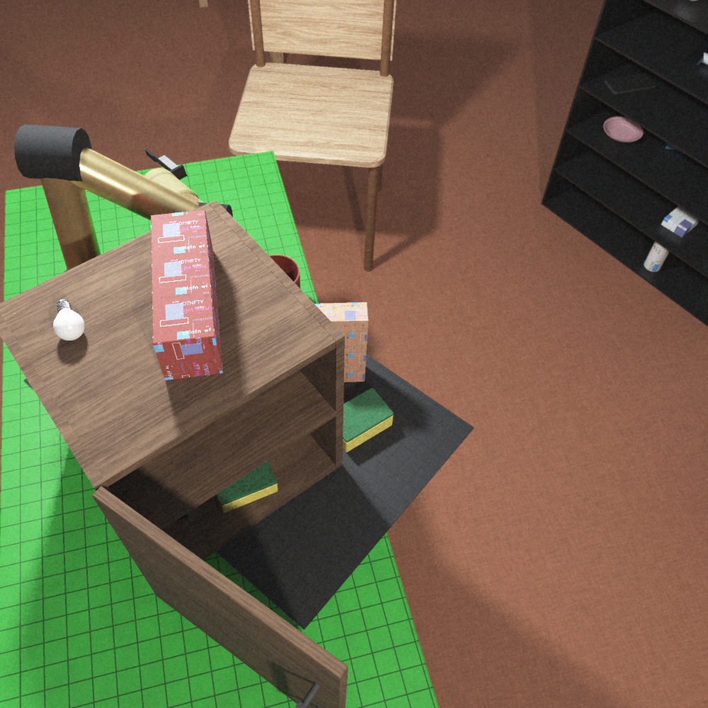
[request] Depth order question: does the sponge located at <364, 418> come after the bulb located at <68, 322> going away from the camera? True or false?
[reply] true
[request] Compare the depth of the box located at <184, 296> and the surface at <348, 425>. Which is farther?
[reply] the surface at <348, 425>
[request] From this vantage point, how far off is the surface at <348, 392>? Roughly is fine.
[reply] around 1.3 m
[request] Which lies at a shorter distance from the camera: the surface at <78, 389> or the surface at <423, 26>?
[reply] the surface at <78, 389>
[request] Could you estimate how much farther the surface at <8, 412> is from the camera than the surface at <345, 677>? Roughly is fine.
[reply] around 0.5 m
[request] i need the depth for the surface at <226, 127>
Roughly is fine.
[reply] around 2.8 m
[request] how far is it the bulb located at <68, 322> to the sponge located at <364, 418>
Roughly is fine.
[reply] around 0.5 m
